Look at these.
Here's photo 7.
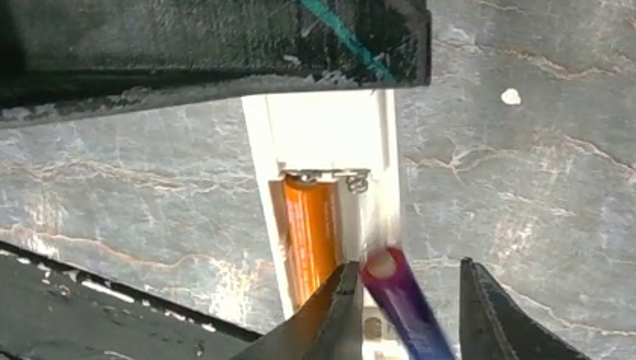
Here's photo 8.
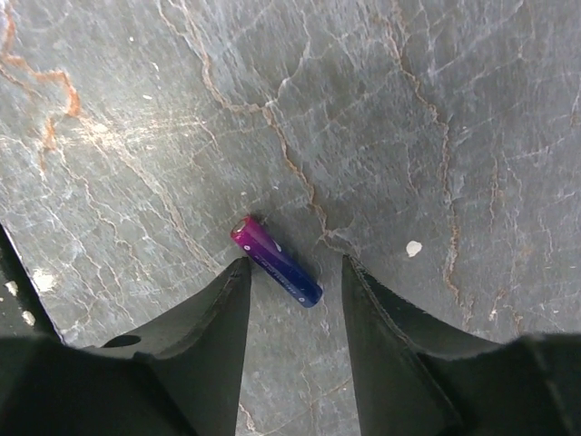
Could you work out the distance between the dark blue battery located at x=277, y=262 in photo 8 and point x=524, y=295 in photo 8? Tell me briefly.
About 0.111 meters apart.

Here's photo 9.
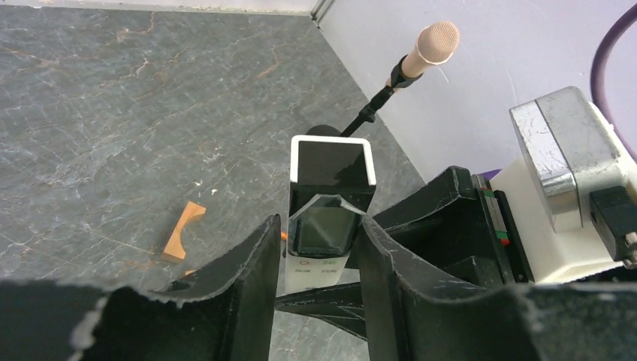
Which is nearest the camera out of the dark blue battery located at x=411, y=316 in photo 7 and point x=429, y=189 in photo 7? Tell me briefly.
The dark blue battery located at x=411, y=316 in photo 7 sits closer.

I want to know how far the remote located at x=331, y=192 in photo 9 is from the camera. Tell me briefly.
Estimated at 0.110 meters.

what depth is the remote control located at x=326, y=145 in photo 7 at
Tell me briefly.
Roughly 0.129 meters.

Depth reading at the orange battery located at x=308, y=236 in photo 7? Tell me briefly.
The orange battery located at x=308, y=236 in photo 7 sits about 0.140 meters away.

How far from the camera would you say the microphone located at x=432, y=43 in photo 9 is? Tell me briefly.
Depth: 0.392 meters.

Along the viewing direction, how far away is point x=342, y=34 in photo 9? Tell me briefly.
0.899 meters from the camera.

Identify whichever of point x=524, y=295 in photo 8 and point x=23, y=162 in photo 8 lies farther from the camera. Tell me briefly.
Point x=524, y=295 in photo 8 is further away.

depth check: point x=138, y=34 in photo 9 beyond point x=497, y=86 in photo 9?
No

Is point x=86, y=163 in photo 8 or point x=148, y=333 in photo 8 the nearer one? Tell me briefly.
It's point x=148, y=333 in photo 8.

